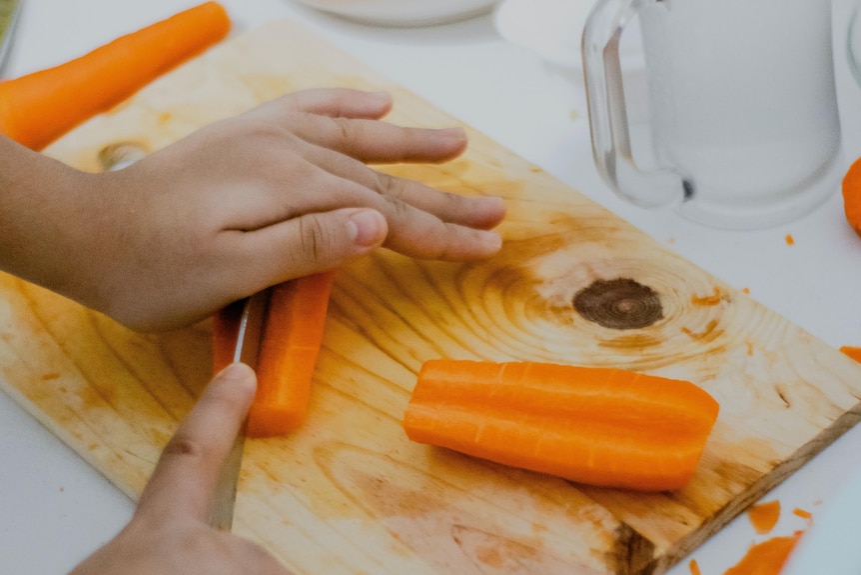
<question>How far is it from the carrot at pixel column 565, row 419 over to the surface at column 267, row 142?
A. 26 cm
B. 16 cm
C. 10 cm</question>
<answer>B.</answer>
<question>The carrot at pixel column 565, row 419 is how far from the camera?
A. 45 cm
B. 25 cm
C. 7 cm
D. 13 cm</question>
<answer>A.</answer>
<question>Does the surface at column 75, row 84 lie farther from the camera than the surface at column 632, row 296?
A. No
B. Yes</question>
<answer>B.</answer>
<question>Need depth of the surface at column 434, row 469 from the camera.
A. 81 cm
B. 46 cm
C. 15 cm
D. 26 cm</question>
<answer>B.</answer>
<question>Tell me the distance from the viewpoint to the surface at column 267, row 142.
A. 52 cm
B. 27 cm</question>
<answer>A.</answer>
